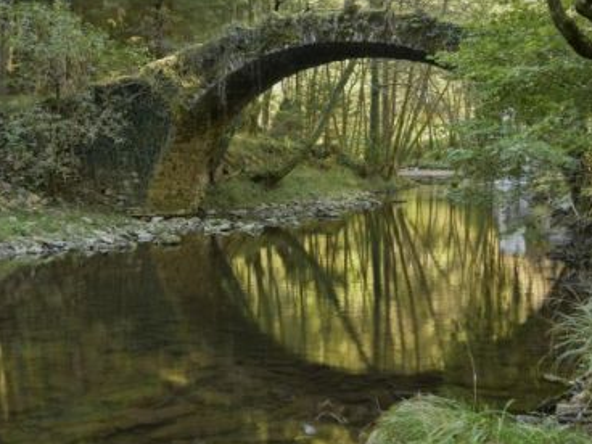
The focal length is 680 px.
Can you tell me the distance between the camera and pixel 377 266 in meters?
9.30

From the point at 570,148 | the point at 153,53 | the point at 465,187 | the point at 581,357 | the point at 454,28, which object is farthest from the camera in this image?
the point at 153,53

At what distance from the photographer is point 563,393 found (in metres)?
3.94

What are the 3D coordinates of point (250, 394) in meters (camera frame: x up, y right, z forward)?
(-1.06, -0.28, 4.24)

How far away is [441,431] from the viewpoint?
2.78 meters

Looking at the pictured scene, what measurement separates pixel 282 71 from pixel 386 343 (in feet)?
28.5

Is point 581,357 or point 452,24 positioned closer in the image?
point 581,357

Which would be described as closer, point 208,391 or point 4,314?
point 208,391

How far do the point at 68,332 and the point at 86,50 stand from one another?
7480mm

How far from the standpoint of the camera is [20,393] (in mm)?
4258

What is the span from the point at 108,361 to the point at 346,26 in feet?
26.1

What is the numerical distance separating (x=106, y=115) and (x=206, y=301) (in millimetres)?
6762

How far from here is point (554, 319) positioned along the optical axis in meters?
5.67

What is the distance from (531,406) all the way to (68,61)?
10272mm

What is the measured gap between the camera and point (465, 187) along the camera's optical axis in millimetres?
7949

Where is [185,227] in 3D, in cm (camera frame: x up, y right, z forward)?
(-9, -193, 1208)

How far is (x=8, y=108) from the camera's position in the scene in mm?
12338

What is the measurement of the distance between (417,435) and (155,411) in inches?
65.8

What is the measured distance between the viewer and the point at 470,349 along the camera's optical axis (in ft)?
16.6

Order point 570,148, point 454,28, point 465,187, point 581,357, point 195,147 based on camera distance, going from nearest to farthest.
point 581,357 → point 570,148 → point 465,187 → point 454,28 → point 195,147

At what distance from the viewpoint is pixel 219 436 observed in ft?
11.8

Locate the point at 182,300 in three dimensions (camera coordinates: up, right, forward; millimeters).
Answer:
(-785, -1146, 6992)

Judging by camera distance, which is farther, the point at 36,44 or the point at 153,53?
the point at 153,53
